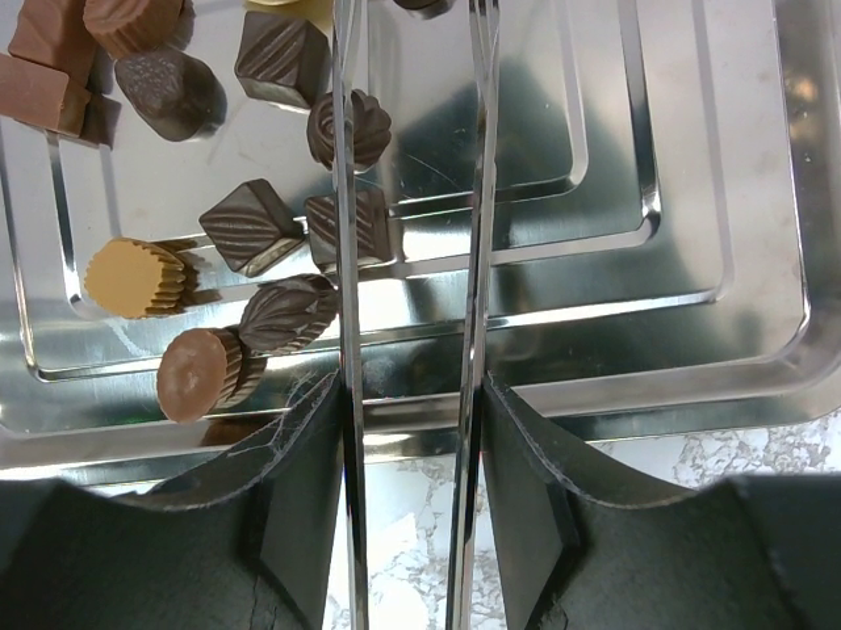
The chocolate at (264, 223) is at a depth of 17 centimeters.
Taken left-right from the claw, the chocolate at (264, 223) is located 5 centimeters to the left.
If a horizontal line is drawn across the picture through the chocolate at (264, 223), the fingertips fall below it.
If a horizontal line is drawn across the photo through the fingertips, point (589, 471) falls below it.
